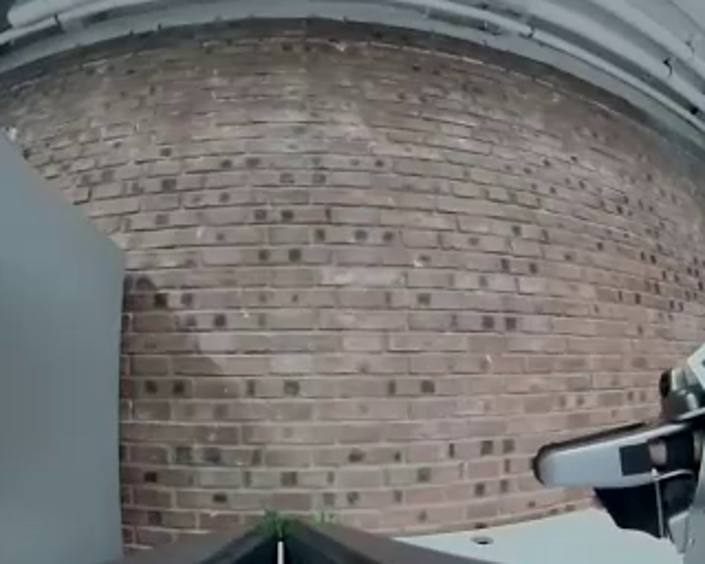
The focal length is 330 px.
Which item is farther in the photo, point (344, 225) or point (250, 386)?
point (344, 225)

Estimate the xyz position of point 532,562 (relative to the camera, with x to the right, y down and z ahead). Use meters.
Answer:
(0.449, 0.590, 0.564)

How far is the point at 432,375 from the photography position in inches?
34.06

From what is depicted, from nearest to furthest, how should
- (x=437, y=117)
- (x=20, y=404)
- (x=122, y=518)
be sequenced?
(x=20, y=404) < (x=122, y=518) < (x=437, y=117)

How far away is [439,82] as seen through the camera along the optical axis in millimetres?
1205

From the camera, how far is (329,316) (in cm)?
85.1

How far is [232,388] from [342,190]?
24.59 inches

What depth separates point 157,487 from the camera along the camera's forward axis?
2.037 feet

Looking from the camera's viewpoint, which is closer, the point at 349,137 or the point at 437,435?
the point at 437,435

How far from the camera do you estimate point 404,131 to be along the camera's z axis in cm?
108.6

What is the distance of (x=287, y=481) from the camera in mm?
704

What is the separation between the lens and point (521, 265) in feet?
3.382

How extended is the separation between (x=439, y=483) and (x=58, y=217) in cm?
105.0

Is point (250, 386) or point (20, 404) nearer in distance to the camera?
point (20, 404)

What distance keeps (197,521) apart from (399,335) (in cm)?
71.9

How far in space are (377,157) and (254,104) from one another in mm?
419

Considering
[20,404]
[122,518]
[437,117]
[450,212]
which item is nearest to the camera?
[20,404]

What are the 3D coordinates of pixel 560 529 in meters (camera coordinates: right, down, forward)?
(0.623, 0.631, 0.720)

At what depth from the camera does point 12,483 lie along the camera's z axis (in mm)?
239

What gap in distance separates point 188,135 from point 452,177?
2.661 ft

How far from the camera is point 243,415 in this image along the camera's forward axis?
2.394 feet

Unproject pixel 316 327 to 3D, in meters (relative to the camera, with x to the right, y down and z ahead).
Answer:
(-0.090, 0.113, 0.835)

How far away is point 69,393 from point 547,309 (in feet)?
4.109
